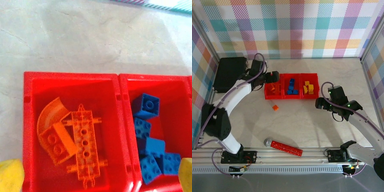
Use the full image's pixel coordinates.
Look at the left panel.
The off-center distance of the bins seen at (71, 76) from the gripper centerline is 4 cm left.
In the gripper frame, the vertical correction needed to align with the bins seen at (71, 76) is 1 cm up.
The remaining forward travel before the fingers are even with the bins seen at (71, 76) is 14 cm.
